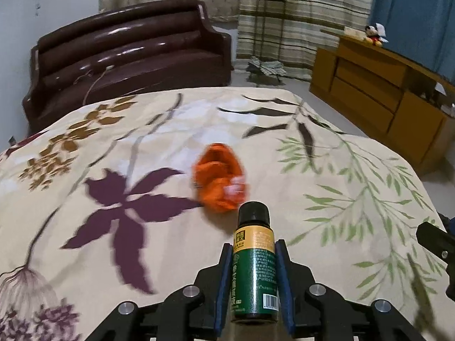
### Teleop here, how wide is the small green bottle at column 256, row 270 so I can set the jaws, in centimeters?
Looks like 2.2 centimeters.

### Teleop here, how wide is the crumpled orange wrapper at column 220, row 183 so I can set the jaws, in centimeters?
Looks like 3.8 centimeters.

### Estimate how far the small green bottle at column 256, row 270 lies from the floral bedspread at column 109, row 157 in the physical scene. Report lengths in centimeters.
Roughly 21.3 centimeters.

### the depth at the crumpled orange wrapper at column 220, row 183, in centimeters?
15.4 centimeters.

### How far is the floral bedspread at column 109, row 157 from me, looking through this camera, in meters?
Estimated at 0.205 meters.

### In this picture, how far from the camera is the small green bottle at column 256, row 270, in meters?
0.098 meters, roughly.

